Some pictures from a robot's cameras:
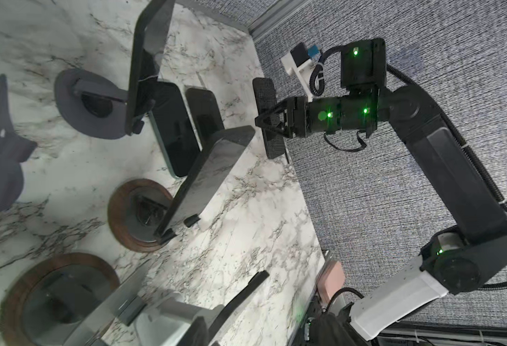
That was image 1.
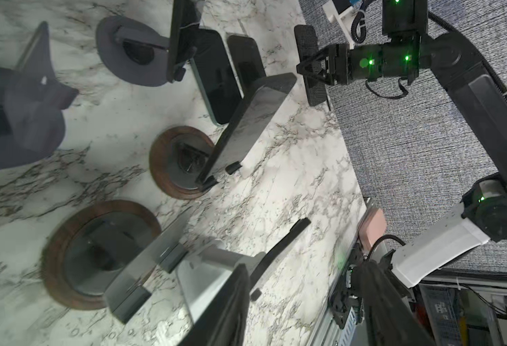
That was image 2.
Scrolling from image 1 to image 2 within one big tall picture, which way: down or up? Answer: down
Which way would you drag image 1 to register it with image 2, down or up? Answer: up
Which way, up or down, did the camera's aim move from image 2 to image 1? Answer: up
